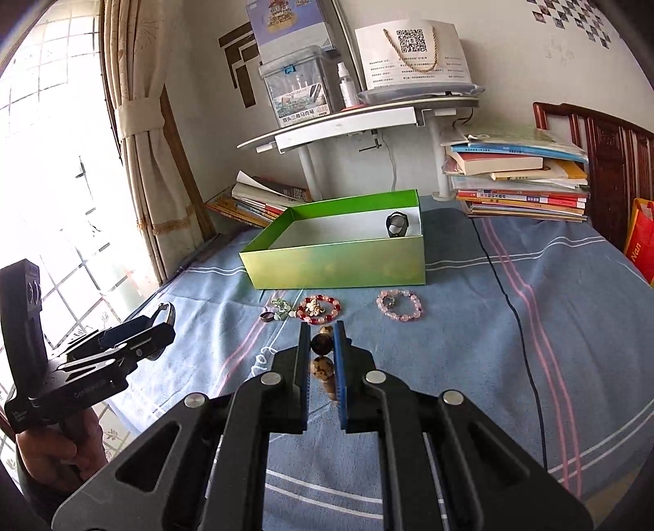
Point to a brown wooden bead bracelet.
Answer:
(321, 345)

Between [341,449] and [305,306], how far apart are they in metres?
0.206

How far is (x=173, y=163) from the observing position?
0.521 m

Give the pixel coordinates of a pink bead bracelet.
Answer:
[398,306]

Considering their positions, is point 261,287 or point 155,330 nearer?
point 155,330

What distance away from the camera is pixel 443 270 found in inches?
13.04

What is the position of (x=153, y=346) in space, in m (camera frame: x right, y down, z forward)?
(-0.127, 0.061, 0.150)

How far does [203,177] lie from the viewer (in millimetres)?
662

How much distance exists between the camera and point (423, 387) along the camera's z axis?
0.643 feet

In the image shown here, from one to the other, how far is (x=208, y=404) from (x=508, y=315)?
289 mm

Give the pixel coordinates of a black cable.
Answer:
[520,327]

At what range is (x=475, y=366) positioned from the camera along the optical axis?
192mm

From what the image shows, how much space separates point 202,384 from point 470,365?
0.972ft

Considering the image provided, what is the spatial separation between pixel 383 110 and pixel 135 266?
717 millimetres

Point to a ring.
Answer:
[267,316]

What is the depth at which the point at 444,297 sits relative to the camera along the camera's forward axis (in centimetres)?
28.4

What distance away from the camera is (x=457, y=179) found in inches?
16.11

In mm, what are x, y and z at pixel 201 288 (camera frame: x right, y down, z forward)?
(-254, 49, 479)

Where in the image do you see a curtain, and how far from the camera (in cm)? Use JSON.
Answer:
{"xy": [143, 135], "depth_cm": 41.8}

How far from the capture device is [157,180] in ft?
1.593

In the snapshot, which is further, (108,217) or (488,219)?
(108,217)

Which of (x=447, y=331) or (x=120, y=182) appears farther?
(x=120, y=182)

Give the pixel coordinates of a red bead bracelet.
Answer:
(301, 313)
